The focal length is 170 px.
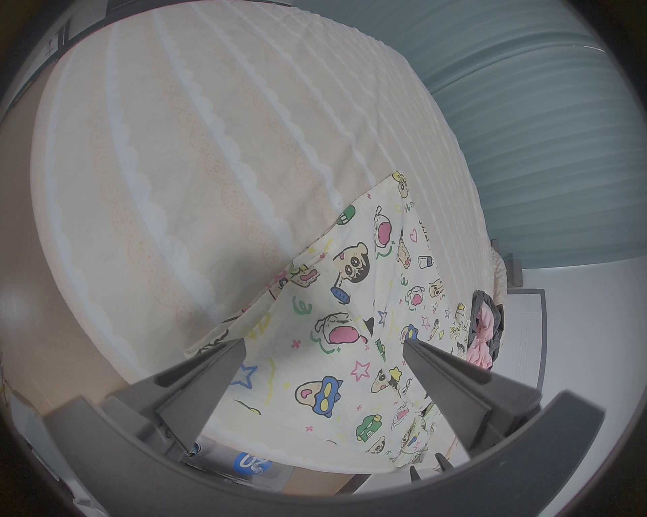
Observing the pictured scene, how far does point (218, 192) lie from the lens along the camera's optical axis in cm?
11.7

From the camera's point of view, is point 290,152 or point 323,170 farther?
point 323,170

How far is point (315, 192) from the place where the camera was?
168 millimetres

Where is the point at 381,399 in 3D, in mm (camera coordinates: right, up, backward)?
(78, -186, -185)

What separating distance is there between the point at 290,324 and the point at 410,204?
25.2 cm

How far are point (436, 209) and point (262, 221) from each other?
38.8cm

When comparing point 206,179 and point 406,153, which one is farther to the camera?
point 406,153

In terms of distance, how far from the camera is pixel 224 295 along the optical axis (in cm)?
11.4

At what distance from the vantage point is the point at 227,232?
12.0cm

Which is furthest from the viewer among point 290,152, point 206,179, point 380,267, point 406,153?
point 406,153

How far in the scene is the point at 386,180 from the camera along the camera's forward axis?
0.228 meters

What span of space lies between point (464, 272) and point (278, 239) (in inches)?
22.14

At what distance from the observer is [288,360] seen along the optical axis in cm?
12.5

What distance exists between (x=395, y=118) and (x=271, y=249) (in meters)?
0.394

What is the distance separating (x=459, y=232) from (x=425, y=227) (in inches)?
10.49

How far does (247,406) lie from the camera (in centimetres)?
10.6

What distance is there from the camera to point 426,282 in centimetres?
28.3

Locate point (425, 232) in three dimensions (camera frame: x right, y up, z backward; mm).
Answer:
(180, 46, -279)

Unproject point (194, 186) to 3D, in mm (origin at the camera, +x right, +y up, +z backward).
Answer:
(-95, 53, -106)

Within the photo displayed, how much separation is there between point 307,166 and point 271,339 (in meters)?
0.161

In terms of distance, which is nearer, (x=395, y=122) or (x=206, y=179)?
(x=206, y=179)

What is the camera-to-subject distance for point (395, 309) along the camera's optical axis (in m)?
0.224

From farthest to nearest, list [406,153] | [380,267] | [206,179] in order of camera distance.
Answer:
[406,153], [380,267], [206,179]
